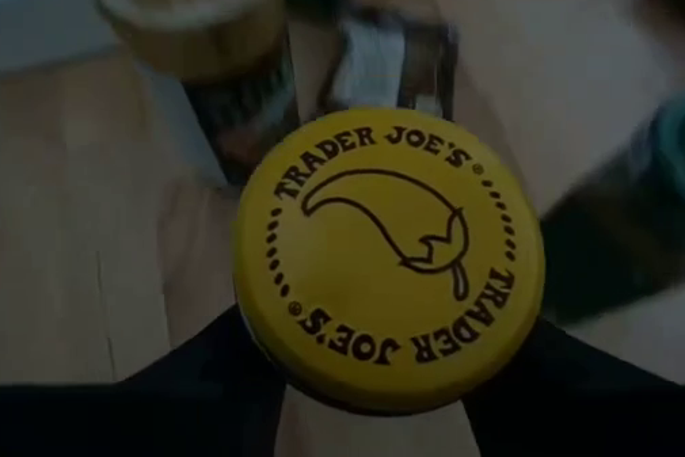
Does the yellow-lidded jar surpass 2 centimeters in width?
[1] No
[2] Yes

2

